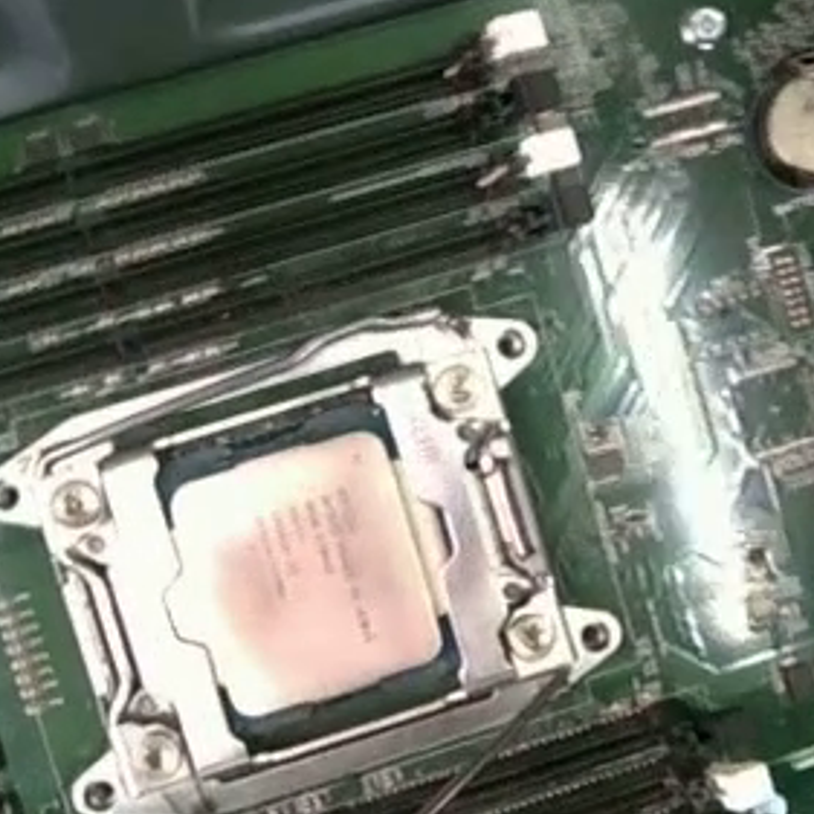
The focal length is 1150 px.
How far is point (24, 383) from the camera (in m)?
0.201
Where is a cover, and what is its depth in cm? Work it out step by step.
Position in the image: (467, 502)
Edges: (79, 639), (529, 496)
Size in the image = sqrt((529 - 79)**2 + (639 - 496)**2) = 472 px
True size ~ 8.3 cm
Depth = focal length * true size / size in the image = 1150 * 8.3 / 472 = 20.2 cm
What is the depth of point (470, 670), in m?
0.204
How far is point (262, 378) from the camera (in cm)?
20.4
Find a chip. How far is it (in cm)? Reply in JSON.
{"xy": [308, 580], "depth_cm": 20.0}
